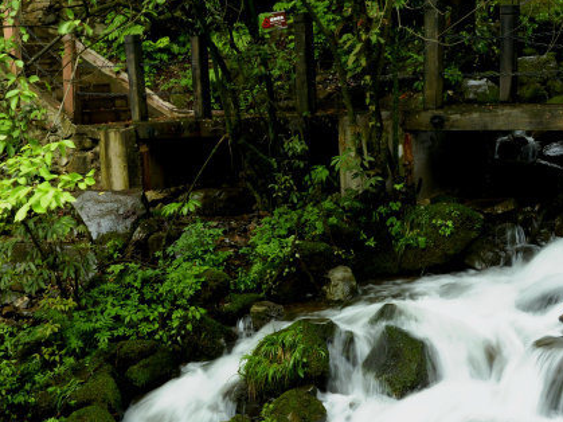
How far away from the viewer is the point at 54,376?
863 cm

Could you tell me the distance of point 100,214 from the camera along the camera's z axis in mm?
10918

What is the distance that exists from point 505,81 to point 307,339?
374cm

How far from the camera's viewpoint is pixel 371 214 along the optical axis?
10.9 meters

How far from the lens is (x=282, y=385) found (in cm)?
845

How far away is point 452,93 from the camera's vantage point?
1143 cm

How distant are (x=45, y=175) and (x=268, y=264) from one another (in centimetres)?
393

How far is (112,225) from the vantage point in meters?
10.8

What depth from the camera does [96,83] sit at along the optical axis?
12.3 m

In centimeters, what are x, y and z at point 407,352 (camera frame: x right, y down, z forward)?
(116, 131, 869)

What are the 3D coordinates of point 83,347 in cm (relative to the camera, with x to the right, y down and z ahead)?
(-194, 133, 906)

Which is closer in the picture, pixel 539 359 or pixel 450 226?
pixel 539 359

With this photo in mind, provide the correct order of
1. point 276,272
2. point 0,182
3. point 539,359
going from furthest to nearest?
point 276,272
point 539,359
point 0,182

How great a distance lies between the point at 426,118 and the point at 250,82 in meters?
2.06

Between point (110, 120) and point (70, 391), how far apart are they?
177 inches

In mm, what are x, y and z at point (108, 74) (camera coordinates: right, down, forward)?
(-2214, -1726, 12067)

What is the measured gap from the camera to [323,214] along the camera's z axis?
35.0ft

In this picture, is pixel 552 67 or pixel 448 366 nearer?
pixel 448 366

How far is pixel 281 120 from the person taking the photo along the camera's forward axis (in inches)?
446

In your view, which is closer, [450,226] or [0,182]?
[0,182]

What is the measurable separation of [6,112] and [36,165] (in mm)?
2138

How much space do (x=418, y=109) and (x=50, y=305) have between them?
15.1ft

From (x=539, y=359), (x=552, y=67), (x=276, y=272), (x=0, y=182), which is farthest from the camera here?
(x=552, y=67)
